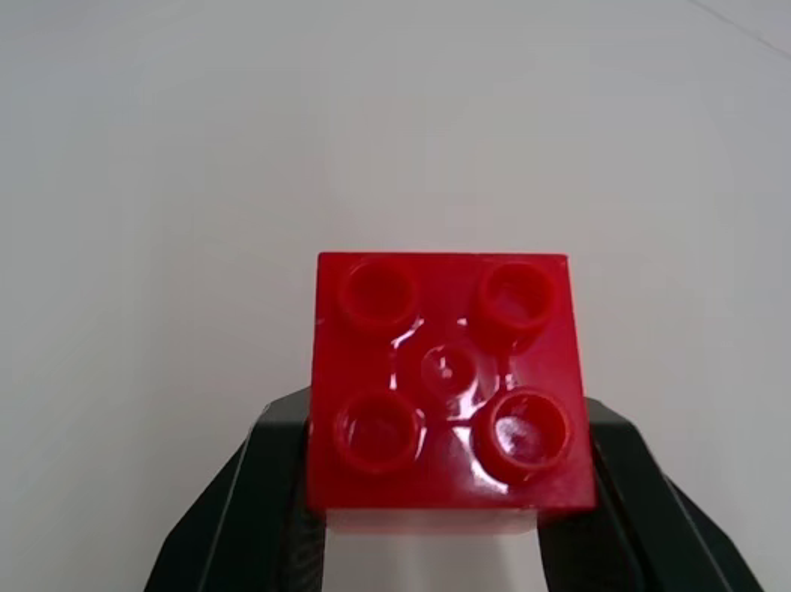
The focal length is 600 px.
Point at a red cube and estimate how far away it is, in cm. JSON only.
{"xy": [448, 412], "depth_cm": 6.9}
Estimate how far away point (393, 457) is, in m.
0.066
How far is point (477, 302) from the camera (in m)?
0.072
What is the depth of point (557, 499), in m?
0.066
